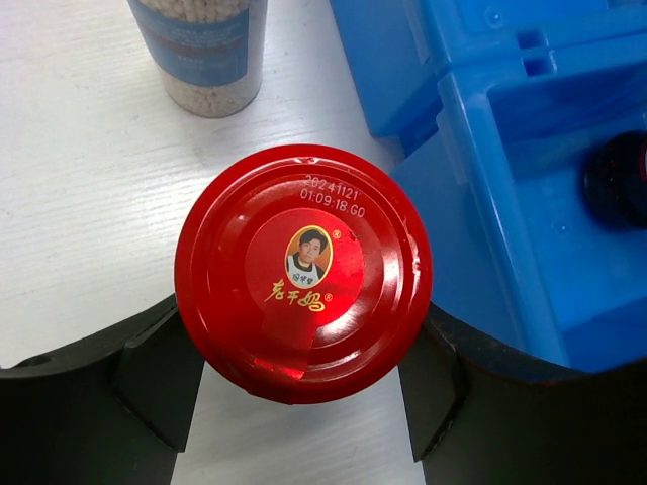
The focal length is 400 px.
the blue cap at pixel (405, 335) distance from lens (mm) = not in this picture
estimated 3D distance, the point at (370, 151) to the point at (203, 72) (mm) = 111
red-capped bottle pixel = (303, 271)
